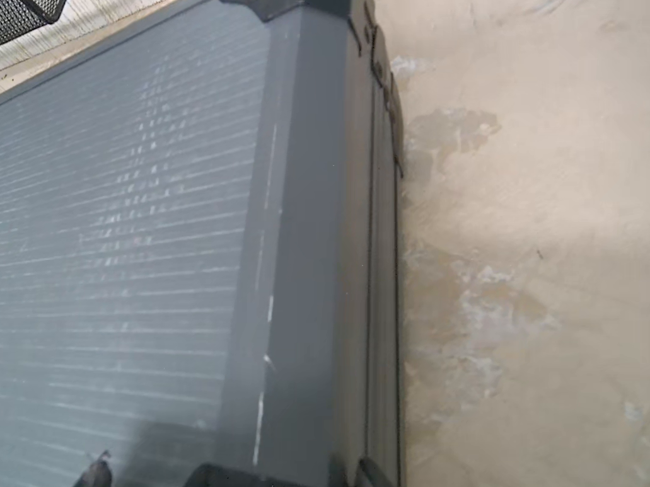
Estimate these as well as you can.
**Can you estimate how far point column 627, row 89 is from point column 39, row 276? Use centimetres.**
24.2 centimetres.

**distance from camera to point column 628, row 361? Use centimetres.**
16.3 centimetres.

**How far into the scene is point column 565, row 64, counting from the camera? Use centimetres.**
21.9 centimetres.

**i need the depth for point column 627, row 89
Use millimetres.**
205 millimetres.

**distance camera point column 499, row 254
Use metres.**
0.191 metres.

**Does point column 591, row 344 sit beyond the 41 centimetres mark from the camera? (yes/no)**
No.

